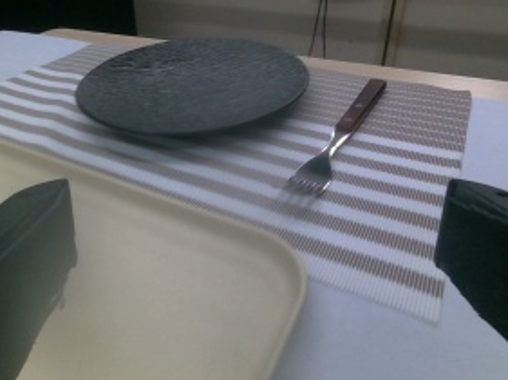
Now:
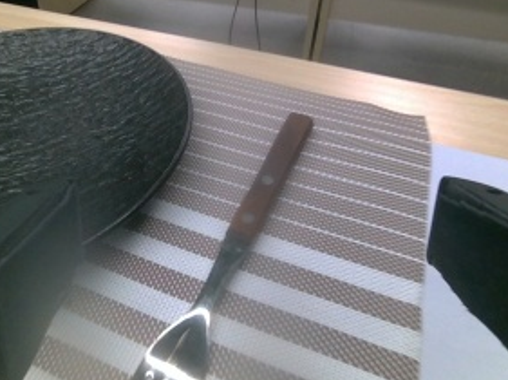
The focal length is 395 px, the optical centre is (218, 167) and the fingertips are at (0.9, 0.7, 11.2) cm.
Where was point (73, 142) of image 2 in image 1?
[235, 85]
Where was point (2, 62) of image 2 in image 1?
[182, 53]
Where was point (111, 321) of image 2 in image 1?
[271, 160]
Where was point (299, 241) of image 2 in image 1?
[381, 135]
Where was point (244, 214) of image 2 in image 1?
[346, 118]
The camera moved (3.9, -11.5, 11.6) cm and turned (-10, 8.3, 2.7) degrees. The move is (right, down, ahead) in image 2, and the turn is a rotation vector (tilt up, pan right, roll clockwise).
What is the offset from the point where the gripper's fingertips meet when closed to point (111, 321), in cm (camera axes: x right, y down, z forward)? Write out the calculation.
Same point in image 1: (271, 160)
Lens distortion: small
With the camera's turn undone = (271, 160) rotated by (10, -8.3, -2.7) degrees = (212, 89)
Shift in y = 89 − 321 = -232 px
Pixels from centre = 89 − 167 = -78 px
Depth = (focal length × move down − pixels from centre × move ahead) / shift = (395 × (-11.5) − (-78) × 11.6) / (-232) = (-4542.5 − (-904.8)) / (-232) = -3637.7 / (-232) = 15.7 cm
Right of the camera = (x − centre x) × depth / focal length = (111 − 218) × 15.7 / 395 = -4.3 cm
Down from the camera = (y − centre y) × depth / focal length = (321 − 167) × 15.7 / 395 = 6.1 cm
From the fingertips = (right, down, depth) − fingertips = (-4.3, 6.1, 15.7) − (0.9, 0.7, 11.2) = (-5.2, 5.4, 4.5) cm
If I closed now, would that point be between the fingertips? no
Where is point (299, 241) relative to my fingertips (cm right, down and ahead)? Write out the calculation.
Same point in image 1: (381, 135)
Lens distortion: small
With the camera's turn undone = (381, 135) rotated by (10, -8.3, -2.7) degrees = (318, 61)
Shift in y = 61 − 241 = -180 px
Pixels from centre = 61 − 167 = -106 px
Depth = (focal length × move down − pixels from centre × move ahead) / shift = (395 × (-11.5) − (-106) × 11.6) / (-180) = (-4542.5 − (-1229.6)) / (-180) = -3312.9 / (-180) = 18.4 cm
Right of the camera = (x − centre x) × depth / focal length = (299 − 218) × 18.4 / 395 = 3.8 cm
Down from the camera = (y − centre y) × depth / focal length = (241 − 167) × 18.4 / 395 = 3.4 cm
From the fingertips = (right, down, depth) − fingertips = (3.8, 3.4, 18.4) − (0.9, 0.7, 11.2) = (2.9, 2.7, 7.2) cm
If I closed now, would that point be between the fingertips? no
